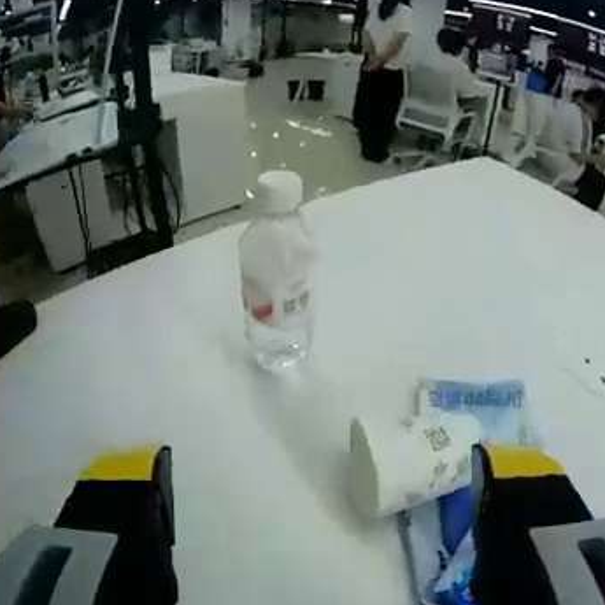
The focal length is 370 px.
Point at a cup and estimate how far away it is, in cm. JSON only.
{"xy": [405, 462], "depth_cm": 20.0}
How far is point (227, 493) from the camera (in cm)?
23.8
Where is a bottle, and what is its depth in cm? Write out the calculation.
Location: (277, 277)
Edges: (239, 271), (313, 271)
Span in pixels = 313 - 239 = 74 px
Real span ≈ 5.5 cm
Distance = focal length * real span / span in pixels = 370 * 5.5 / 74 = 27.5 cm
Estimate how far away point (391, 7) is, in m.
2.053
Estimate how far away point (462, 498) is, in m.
0.228
